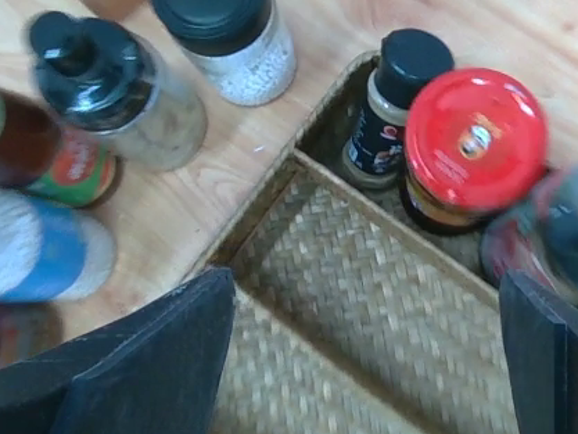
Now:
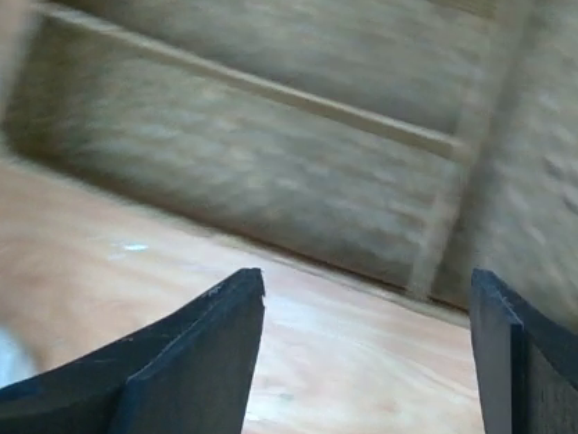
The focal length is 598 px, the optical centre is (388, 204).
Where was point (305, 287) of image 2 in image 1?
out of view
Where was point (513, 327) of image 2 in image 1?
on the gripper
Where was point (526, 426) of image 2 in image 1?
on the gripper
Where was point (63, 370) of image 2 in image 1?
on the gripper
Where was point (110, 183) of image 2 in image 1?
hidden
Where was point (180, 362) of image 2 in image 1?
on the gripper
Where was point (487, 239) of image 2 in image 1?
out of view
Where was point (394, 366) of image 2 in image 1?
out of view
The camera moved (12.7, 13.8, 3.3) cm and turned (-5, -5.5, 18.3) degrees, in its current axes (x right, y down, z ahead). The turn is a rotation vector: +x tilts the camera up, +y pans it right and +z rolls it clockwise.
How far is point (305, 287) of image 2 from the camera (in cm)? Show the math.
Same point in image 1: out of view, so can't triangulate
Depth by eye ~ 35.5 cm
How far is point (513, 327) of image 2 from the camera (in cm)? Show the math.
Same point in image 1: it moves with the camera, so can't triangulate
Depth by eye ~ 10.2 cm
